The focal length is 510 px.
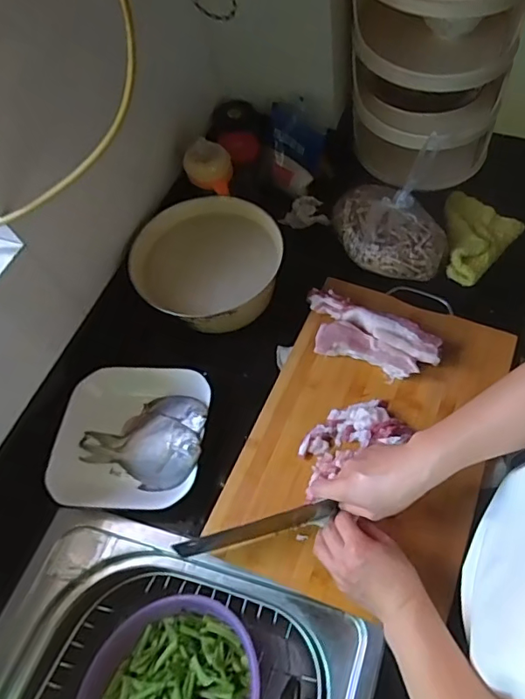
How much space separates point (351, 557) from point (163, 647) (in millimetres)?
290

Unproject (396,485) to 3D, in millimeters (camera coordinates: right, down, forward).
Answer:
(136, 133, 490)

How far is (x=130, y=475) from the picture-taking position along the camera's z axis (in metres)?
0.687

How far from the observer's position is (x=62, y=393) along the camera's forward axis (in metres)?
0.751

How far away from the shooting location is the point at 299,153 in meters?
0.859

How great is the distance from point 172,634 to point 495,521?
42.3 centimetres

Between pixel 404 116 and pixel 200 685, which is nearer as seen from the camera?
pixel 200 685

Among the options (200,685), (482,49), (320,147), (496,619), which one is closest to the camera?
(496,619)

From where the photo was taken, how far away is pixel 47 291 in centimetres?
71.5

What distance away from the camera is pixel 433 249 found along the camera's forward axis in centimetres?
73.6

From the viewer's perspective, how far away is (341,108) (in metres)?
0.815

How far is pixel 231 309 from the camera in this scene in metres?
0.685

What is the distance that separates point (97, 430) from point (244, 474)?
206 millimetres

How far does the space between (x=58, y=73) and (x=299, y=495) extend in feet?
1.901

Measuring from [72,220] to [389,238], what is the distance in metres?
0.425

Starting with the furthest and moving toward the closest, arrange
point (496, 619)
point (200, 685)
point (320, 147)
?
1. point (320, 147)
2. point (200, 685)
3. point (496, 619)

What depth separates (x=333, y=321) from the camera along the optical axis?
700mm

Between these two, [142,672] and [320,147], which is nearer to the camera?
[142,672]

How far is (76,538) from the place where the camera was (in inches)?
26.45

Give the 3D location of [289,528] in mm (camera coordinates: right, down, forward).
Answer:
(41, 205, 604)

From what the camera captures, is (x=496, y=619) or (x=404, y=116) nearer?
(x=496, y=619)

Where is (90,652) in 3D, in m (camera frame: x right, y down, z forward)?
(-0.186, 0.353, 0.669)

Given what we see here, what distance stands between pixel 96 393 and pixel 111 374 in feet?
0.100
